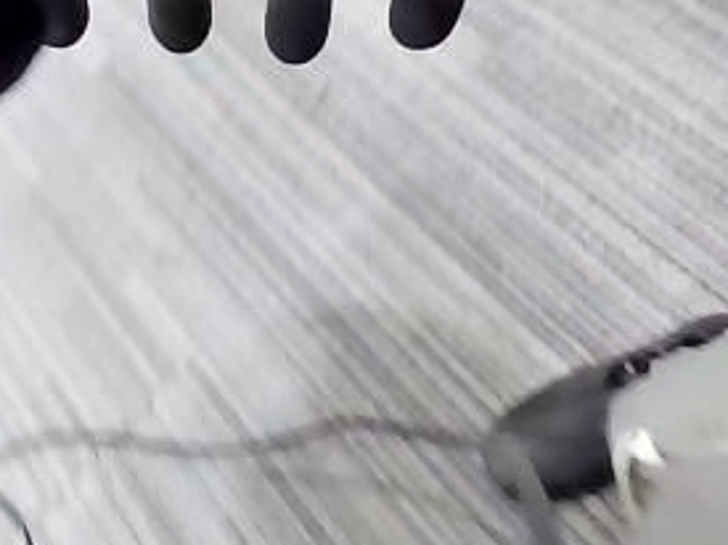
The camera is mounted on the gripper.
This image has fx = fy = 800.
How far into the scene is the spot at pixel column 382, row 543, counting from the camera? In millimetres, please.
Roughly 609 mm.
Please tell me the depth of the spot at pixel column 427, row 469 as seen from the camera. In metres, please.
Looks like 0.612 m.
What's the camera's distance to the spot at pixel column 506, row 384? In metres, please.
Close to 0.610 m.
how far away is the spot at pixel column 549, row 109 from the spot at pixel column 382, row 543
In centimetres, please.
It's about 34.2 cm.
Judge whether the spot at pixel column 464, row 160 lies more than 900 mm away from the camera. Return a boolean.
false
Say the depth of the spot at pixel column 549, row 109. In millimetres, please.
Around 640 mm.
